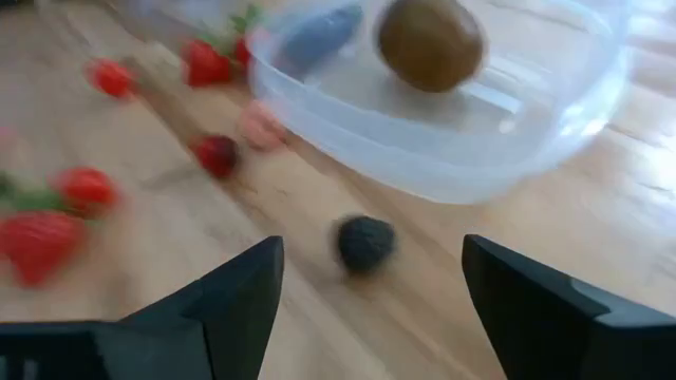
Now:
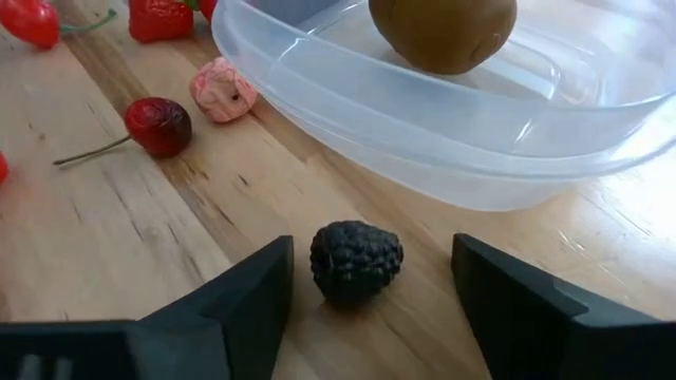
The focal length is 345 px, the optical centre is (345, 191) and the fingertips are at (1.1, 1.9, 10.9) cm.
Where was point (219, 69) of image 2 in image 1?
[255, 108]
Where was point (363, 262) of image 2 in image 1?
[369, 243]
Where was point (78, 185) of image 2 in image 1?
[161, 199]
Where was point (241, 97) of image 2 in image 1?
[275, 130]
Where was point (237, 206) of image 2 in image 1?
[278, 211]
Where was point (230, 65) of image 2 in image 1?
[263, 106]
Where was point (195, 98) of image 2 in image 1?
[240, 132]
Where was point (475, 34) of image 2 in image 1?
[456, 58]
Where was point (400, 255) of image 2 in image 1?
[396, 239]
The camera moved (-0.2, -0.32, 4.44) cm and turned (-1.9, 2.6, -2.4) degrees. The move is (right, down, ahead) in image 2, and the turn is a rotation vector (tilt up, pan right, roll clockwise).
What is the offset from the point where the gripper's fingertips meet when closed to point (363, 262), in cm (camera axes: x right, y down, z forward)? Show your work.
Same point in image 1: (369, 243)
Lens distortion: small
With the camera's turn undone = (369, 243) rotated by (1.9, -2.6, 2.4) degrees = (351, 232)
Disparity in y = 232 - 262 = -30 px
Pixels from centre = 232 - 191 = 41 px
Depth = (focal length * move down - pixels from centre * move ahead) / disparity = (345 * (-0.32) - 41 * 4.44) / (-30) = (-110.4 - 182.04) / (-30) = -292.44 / (-30) = 9.7 cm
Right of the camera = (x - centre x) * depth / focal length = (363 - 345) * 9.7 / 345 = 0.5 cm
Down from the camera = (y - centre y) * depth / focal length = (262 - 191) * 9.7 / 345 = 2.0 cm
Offset = (right, down, depth) - fingertips = (0.5, 2.0, 9.7) - (1.1, 1.9, 10.9) = (-0.6, 0.1, -1.2) cm
Between the fingers? yes
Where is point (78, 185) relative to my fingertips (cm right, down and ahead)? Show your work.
Same point in image 1: (161, 199)
Lens distortion: small
With the camera's turn undone = (161, 199) rotated by (1.9, -2.6, 2.4) degrees = (140, 179)
Disparity in x = 140 - 78 = 62 px
Pixels from centre = 140 - 345 = -205 px
Depth = (focal length * move right - pixels from centre * move ahead) / disparity = (345 * (-0.2) - (-205) * 4.44) / 62 = (-69 - (-910.2)) / 62 = 841.2 / 62 = 13.6 cm
Right of the camera ≈ -10.7 cm
Down from the camera ≈ -0.3 cm
Offset = (right, down, depth) - fingertips = (-10.7, -0.3, 13.6) - (1.1, 1.9, 10.9) = (-11.8, -2.2, 2.7) cm
Between the fingers? no
